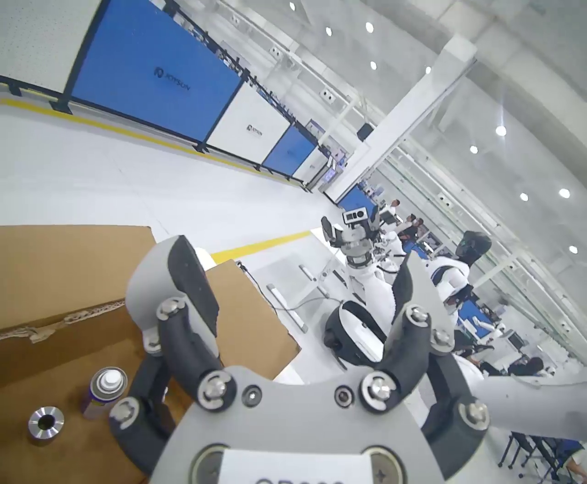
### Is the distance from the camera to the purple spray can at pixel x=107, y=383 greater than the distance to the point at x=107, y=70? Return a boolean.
false

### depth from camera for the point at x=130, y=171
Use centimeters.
168.9 cm or so.

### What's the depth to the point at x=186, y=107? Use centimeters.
233.0 cm or so.

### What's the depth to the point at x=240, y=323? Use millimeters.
Its depth is about 374 mm.

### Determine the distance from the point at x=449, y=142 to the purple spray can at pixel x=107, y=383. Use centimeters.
Around 804.4 cm.

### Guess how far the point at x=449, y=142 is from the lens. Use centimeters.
It's roughly 611.5 cm from the lens.

